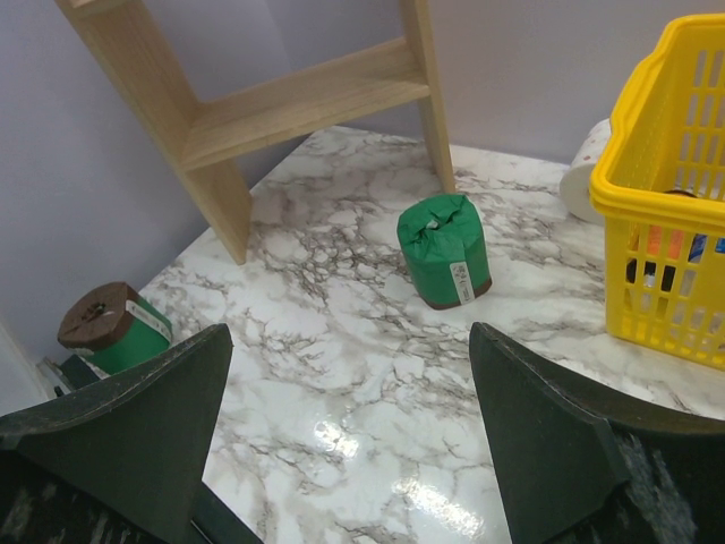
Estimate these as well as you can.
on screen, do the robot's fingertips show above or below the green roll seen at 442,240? below
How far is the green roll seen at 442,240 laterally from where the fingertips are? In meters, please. right by 0.100 m
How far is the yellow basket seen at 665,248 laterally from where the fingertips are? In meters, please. right by 0.260 m
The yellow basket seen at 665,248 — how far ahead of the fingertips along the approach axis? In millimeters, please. about 172 mm
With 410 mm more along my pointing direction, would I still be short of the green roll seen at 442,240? no
